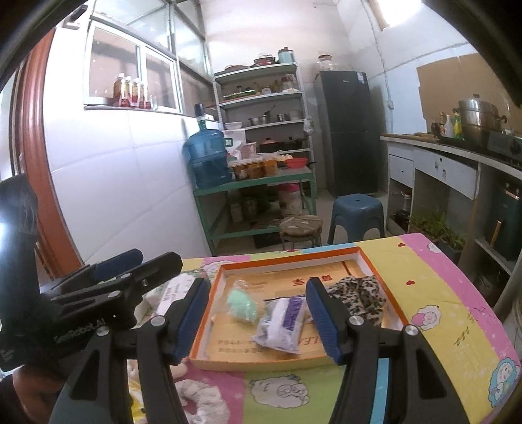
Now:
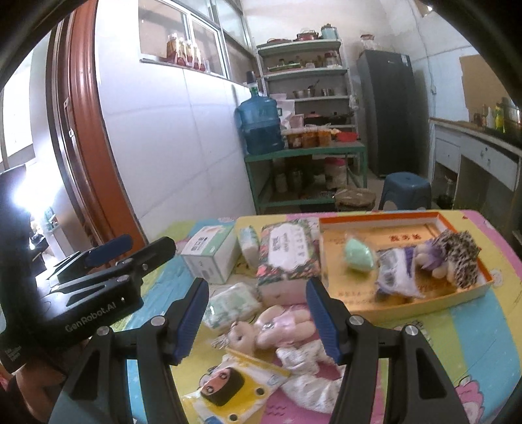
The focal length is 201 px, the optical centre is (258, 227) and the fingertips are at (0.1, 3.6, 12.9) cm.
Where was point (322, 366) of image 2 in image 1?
[188, 401]
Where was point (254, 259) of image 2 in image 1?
[154, 307]
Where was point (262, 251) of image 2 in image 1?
[158, 300]
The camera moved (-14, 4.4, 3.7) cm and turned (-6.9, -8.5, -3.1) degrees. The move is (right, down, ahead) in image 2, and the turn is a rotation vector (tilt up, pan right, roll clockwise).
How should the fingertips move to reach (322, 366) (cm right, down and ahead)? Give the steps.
Match in image 1: (188, 401)
Lens distortion: too large to triangulate
Depth by eye ≈ 17.5 cm
Right of the camera ≈ 7.1 cm
Down from the camera ≈ 15.3 cm
Offset = (right, down, depth) - fingertips = (7.1, 15.3, 17.5) - (0.1, 3.6, 12.9) = (7.0, 11.7, 4.6) cm
If I closed now, would that point be between the fingertips? no
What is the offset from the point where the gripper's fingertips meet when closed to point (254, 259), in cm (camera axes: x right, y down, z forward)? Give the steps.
Match in image 1: (154, 307)
Lens distortion: too large to triangulate
Depth by eye ≈ 32.9 cm
Right of the camera = (x - centre x) × depth / focal length = (254 - 258) × 32.9 / 201 = -0.7 cm
Down from the camera = (y - centre y) × depth / focal length = (259 - 227) × 32.9 / 201 = 5.2 cm
Offset = (right, down, depth) - fingertips = (-0.7, 5.2, 32.9) - (0.1, 3.6, 12.9) = (-0.8, 1.6, 20.0) cm
If I closed now, would that point be between the fingertips? no
